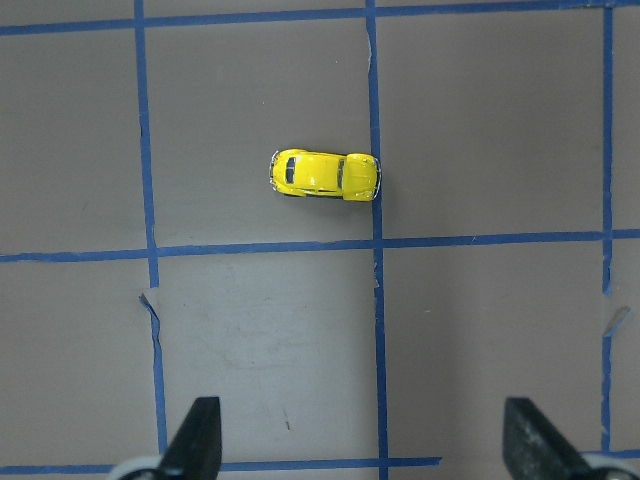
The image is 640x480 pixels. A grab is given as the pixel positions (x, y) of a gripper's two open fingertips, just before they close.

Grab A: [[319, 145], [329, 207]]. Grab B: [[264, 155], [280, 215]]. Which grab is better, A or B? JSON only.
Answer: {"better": "A", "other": "slips"}

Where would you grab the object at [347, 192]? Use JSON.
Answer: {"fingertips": [[322, 207], [327, 145]]}

